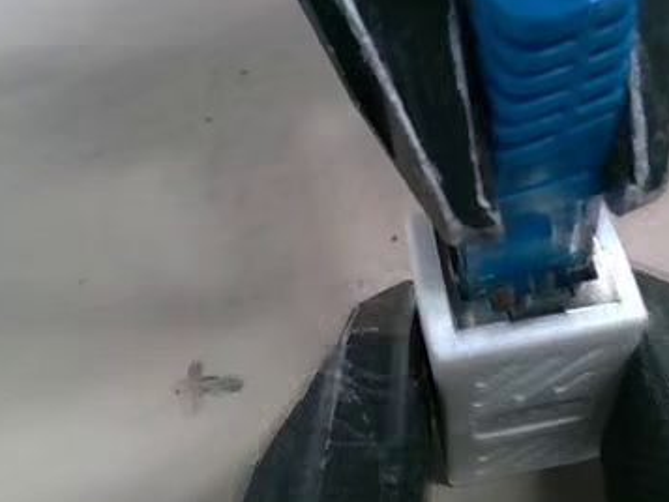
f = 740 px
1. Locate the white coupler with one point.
x=527, y=358
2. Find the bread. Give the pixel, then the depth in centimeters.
I can't tell, because I don't see any bread.
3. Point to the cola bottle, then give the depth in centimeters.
I don't see any cola bottle in this image.
